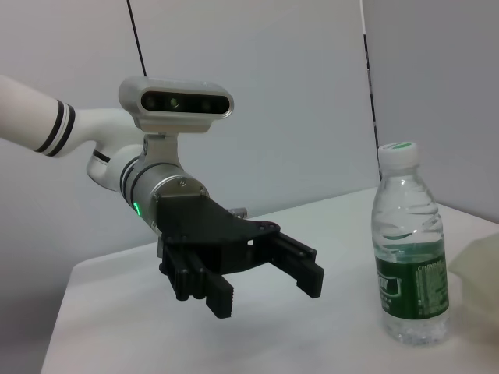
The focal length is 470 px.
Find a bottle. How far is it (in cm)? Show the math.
Location: (409, 265)
Endpoints: (399, 142), (417, 344)
Span in pixels = sqrt((417 - 399)**2 + (344 - 142)**2) = 203 px
True span ~ 17.9 cm
Depth = focal length * true span / span in pixels = 470 * 17.9 / 203 = 41.4 cm
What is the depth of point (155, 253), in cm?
78.0
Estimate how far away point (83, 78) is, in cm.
79.1
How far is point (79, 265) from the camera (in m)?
0.793
